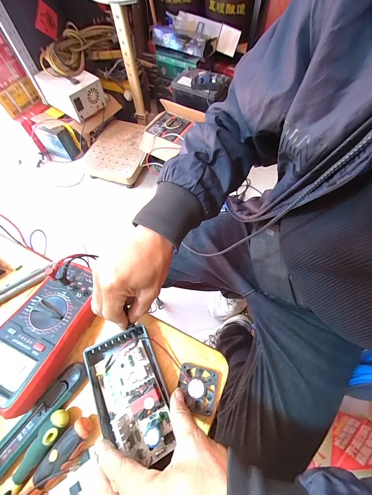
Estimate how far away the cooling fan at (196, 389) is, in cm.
27.6
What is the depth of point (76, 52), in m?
0.927
